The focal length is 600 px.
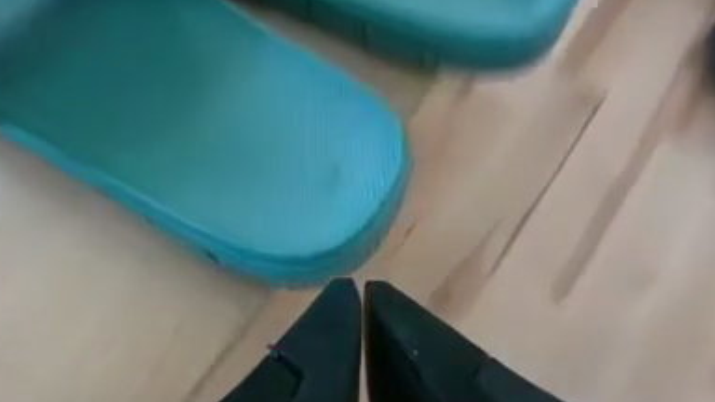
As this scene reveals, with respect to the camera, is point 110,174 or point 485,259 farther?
point 485,259

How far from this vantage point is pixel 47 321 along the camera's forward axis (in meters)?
0.193

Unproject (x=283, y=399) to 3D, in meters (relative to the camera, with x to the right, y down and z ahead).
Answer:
(-0.008, 0.021, 0.063)

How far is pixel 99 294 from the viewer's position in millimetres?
199

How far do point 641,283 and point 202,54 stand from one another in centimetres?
33.7

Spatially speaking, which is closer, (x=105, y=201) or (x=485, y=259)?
(x=105, y=201)

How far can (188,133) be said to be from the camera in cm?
19.8

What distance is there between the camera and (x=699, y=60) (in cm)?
52.7

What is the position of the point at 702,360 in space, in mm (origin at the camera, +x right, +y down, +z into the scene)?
(217, 101, 399)

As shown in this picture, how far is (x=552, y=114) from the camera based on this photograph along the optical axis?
0.478 metres

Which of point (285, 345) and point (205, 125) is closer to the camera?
point (285, 345)

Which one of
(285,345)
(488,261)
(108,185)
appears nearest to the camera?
(285,345)

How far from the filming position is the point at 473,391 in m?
0.066

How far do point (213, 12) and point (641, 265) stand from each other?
0.339m

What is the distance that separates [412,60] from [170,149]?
0.111m

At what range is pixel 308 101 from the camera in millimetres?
207

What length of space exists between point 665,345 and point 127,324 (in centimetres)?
34.4

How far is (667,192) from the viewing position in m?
0.458

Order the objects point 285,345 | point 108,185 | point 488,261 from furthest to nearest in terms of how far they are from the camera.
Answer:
1. point 488,261
2. point 108,185
3. point 285,345

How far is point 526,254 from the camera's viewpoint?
41.6 cm

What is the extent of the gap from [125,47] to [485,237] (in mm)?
280

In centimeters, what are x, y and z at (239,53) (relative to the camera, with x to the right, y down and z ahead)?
(-4.3, -5.3, 21.4)

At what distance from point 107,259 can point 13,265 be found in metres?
0.032
